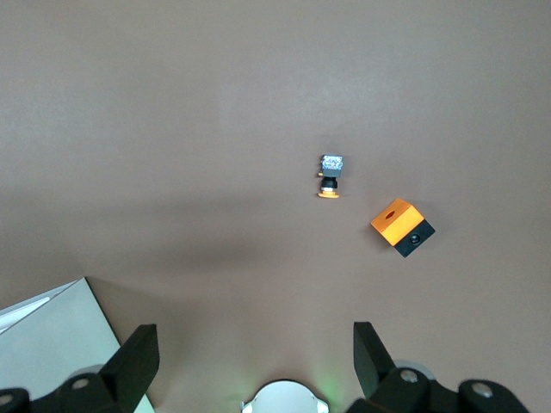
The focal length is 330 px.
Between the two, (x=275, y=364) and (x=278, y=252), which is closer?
(x=278, y=252)

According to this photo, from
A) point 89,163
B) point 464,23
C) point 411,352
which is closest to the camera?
point 464,23

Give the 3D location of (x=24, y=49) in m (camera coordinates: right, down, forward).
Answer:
(-0.452, -0.283, 0.590)

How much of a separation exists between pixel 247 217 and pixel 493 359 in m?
0.604

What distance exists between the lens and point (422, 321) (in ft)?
2.252

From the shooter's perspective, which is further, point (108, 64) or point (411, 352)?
point (411, 352)

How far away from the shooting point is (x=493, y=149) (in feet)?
2.009

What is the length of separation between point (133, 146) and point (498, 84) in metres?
0.673

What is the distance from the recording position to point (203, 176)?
0.632 m

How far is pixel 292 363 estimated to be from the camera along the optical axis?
28.03 inches

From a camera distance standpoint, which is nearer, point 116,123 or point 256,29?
point 256,29

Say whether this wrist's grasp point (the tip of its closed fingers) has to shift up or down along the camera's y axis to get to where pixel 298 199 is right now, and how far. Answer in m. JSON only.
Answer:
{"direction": "up", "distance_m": 0.076}

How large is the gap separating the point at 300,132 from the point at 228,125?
0.134 meters

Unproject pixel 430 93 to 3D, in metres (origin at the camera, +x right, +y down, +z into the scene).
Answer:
(0.274, -0.206, 0.594)

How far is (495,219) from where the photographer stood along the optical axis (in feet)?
2.100

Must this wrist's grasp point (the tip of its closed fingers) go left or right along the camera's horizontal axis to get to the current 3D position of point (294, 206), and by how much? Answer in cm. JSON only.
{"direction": "right", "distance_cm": 4.4}

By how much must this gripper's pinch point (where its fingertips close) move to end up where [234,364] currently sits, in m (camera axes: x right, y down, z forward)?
(-0.081, 0.278, 0.551)

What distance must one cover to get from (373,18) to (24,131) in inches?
26.30

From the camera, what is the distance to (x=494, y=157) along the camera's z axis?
61.6 cm

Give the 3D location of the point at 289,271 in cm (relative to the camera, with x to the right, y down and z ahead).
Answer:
(2.5, 12.8, 66.9)

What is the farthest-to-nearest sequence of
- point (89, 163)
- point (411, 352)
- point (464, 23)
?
1. point (411, 352)
2. point (89, 163)
3. point (464, 23)

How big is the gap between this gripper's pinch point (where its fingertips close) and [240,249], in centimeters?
50.1

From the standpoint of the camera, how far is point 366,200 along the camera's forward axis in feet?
2.090

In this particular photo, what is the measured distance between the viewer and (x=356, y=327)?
0.146m

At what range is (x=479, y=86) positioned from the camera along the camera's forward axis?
0.590 m

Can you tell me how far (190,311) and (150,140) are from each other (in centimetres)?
35.4

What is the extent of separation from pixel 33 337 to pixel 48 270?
200mm
